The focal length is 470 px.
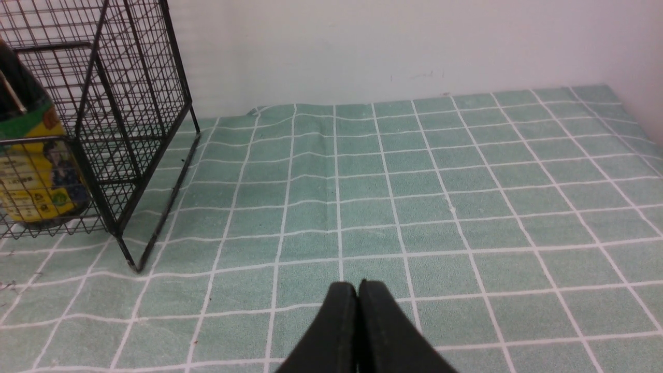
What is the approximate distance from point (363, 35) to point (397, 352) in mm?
491

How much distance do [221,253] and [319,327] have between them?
30.3 centimetres

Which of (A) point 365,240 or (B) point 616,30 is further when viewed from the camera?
(B) point 616,30

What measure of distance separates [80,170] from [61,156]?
4.5cm

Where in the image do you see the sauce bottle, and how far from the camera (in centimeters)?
(31, 170), 32.8 centimeters

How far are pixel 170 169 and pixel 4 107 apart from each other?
0.191m

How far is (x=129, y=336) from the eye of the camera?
31.7cm

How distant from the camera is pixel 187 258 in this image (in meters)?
0.376

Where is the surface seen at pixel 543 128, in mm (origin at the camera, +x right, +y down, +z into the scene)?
(216, -71, 504)

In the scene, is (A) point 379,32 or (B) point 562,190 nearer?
(B) point 562,190

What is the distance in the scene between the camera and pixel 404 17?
518 millimetres

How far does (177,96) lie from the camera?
1.683 ft

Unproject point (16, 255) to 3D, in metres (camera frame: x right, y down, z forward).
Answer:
(-0.271, 0.051, 0.393)

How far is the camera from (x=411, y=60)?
1.802 feet

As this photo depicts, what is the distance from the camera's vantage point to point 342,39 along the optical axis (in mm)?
528

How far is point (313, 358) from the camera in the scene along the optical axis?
3.12 inches

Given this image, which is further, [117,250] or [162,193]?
[162,193]

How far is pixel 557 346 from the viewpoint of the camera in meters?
0.290
